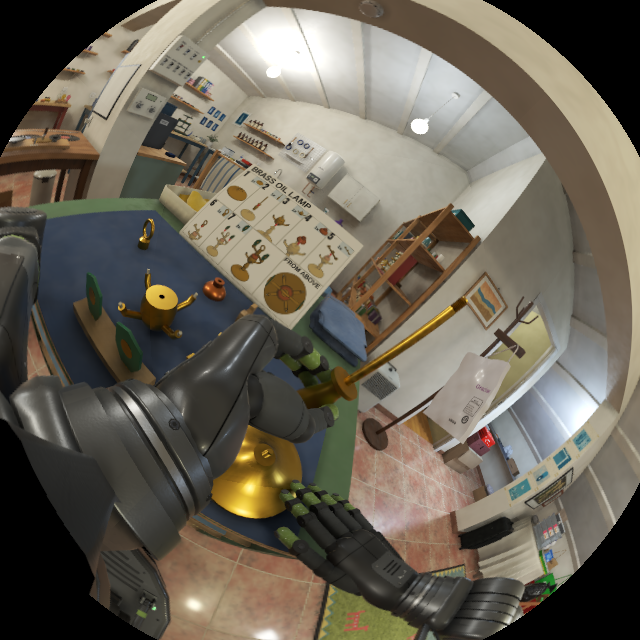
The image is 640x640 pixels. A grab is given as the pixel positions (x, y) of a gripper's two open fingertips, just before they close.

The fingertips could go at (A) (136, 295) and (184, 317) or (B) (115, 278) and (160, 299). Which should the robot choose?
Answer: A

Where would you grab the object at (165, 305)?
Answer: [[133, 302], [180, 328]]

